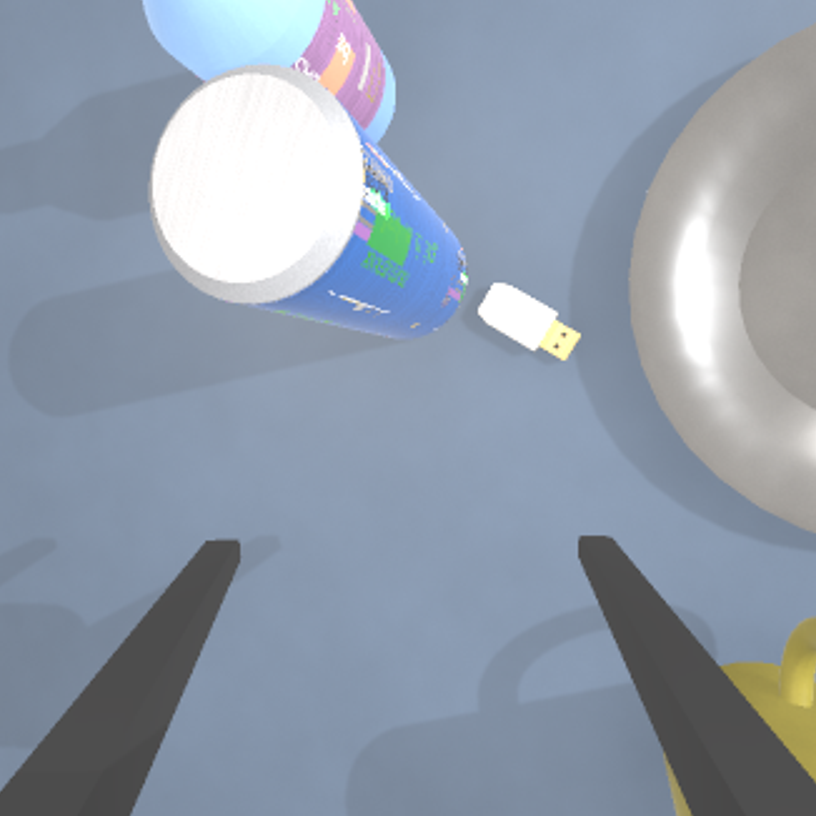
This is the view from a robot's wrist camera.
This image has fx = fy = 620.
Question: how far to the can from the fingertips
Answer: About 7.9 centimetres

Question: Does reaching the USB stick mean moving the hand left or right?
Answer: Right

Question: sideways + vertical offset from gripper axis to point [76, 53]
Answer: Left: 16.1 centimetres, then up: 14.7 centimetres

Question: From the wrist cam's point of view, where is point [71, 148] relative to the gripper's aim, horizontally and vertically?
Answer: Left: 16.5 centimetres, then up: 10.3 centimetres

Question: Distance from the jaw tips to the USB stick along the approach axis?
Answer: About 11.6 centimetres

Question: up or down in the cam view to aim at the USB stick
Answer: Up

